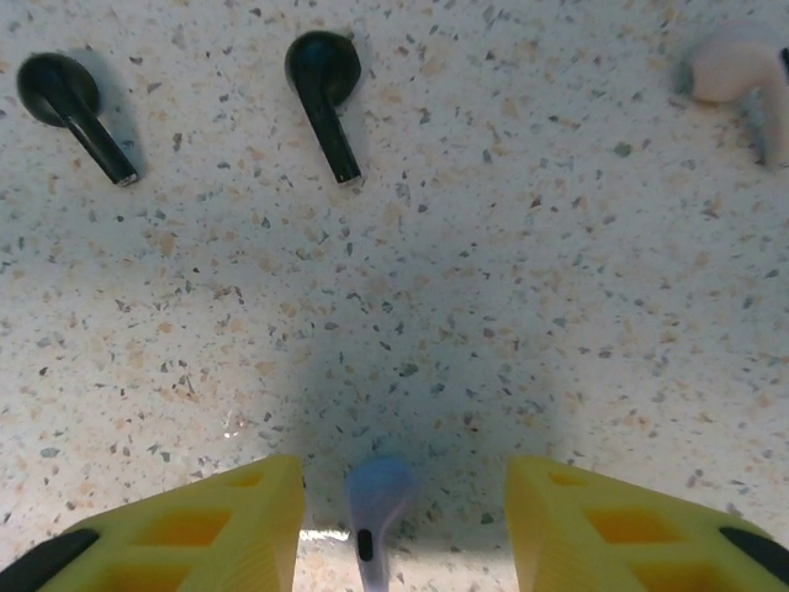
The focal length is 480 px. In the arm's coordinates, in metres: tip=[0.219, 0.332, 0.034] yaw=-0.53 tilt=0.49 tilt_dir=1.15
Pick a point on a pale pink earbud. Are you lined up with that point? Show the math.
Pale pink earbud: at (736, 69)
Where the gripper would land: (408, 451)
Offset right in the image ≈ 0.072 m
Offset up in the image ≈ 0.083 m
Image right, in the arm's axes = (cos(yaw), sin(yaw)) = (cos(-0.53), sin(-0.53)) = (0.863, -0.506)
Image up, in the arm's axes = (-sin(yaw), cos(yaw)) = (0.506, 0.863)
Move = offset right × image right + offset up × image up = 0.072 × (0.863, -0.506) + 0.083 × (0.506, 0.863) = (0.104, 0.035) m
Target = tip + move = (0.219, 0.332) + (0.104, 0.035) = (0.323, 0.367) m
Length of the move = √(0.104² + 0.035²) = 0.110 m
Lined up (within 0.02 m)? 0.110 ≥ 0.02, so no
